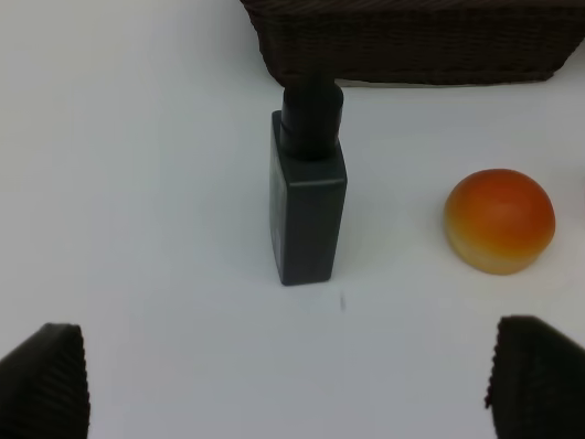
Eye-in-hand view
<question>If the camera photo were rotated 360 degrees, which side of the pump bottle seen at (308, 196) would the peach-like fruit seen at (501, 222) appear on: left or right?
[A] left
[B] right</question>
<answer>B</answer>
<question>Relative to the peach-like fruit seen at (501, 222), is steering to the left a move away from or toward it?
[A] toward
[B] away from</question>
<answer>B</answer>
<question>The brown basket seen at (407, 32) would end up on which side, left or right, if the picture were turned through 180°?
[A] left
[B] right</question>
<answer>A</answer>
